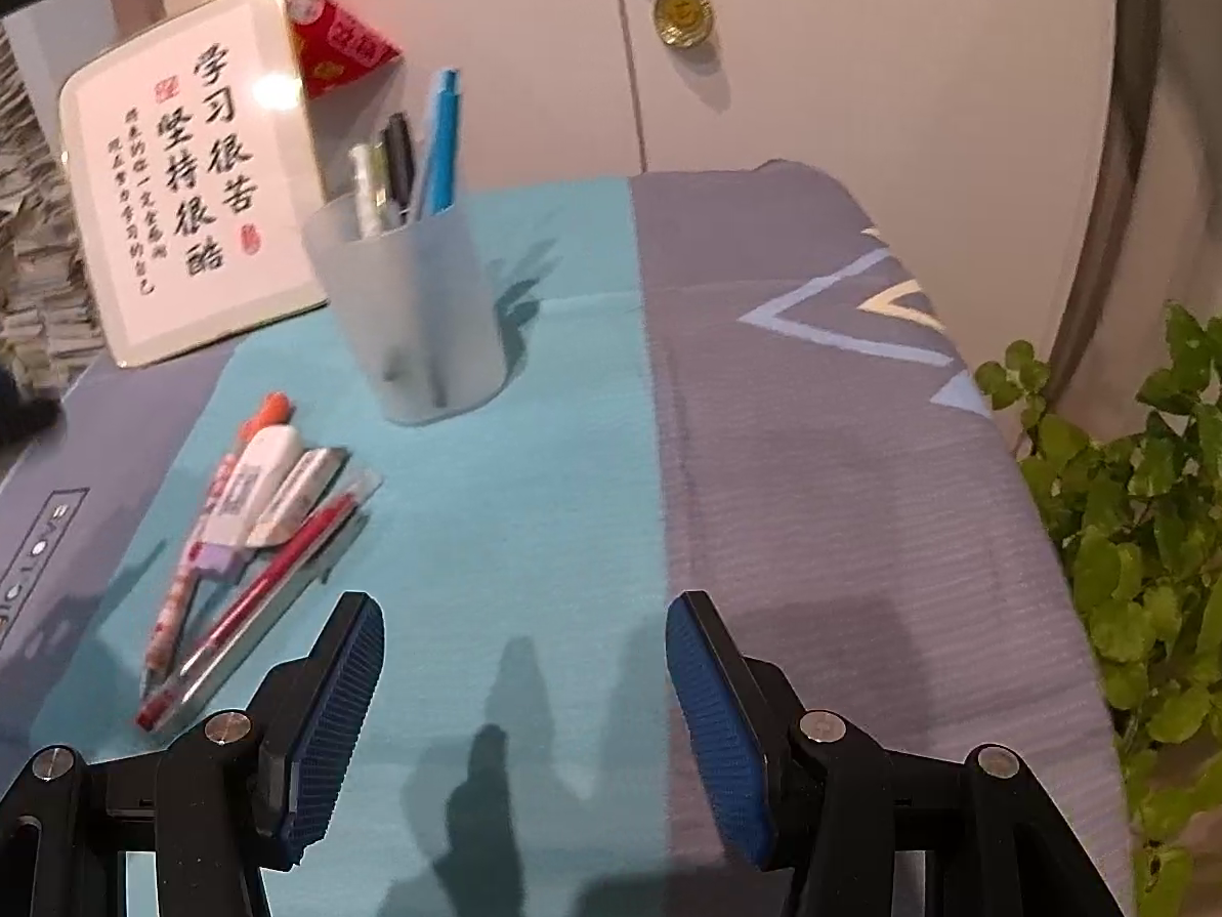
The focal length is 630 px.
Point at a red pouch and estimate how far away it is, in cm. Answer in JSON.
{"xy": [336, 48], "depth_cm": 50.7}
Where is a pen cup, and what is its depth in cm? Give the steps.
Pixel: (410, 297)
Opposite edges: (339, 325), (485, 278)
Span in the image = sqrt((485 - 339)^2 + (325 - 278)^2) = 153 px
Physical span: about 6.5 cm
Depth = focal length * physical span / span in the image = 630 * 6.5 / 153 = 26.8 cm
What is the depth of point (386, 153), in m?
0.262
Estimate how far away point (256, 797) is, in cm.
6.6
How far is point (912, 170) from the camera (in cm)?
52.3
